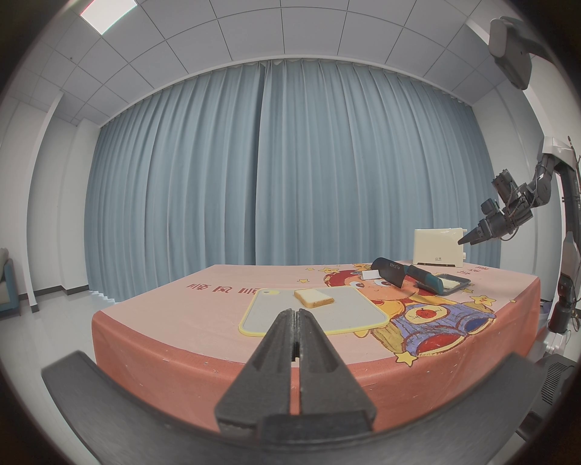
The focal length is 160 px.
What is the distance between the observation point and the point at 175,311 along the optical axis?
25.1cm

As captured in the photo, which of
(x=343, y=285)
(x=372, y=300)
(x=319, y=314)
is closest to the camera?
(x=319, y=314)

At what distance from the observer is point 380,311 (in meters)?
0.247

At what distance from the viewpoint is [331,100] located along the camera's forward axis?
3.962 feet

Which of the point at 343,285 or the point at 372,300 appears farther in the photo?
the point at 343,285

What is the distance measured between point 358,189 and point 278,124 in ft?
2.874

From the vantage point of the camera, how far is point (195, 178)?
4.059 feet

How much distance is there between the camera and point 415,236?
579 mm

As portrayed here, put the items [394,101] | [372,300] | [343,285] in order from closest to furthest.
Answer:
[372,300], [343,285], [394,101]

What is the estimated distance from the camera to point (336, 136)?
1192 millimetres

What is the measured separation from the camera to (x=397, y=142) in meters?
1.165

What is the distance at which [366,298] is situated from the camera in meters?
0.312

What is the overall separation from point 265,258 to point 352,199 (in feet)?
2.681

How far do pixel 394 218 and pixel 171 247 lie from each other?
1.989 metres

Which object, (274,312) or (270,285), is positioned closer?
(274,312)

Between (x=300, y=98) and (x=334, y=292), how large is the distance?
162.6 centimetres

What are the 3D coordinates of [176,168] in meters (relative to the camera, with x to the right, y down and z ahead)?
(-1.093, -0.593, 1.231)

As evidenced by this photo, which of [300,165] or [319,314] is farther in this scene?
[300,165]

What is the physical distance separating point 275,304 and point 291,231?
0.902 m

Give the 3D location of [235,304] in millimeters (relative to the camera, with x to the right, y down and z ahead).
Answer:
(-121, 158, 311)

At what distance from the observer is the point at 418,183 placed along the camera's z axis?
1158mm

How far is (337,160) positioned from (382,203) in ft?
1.653

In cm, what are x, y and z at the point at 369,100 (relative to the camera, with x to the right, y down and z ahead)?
(76.5, -128.5, 118.0)
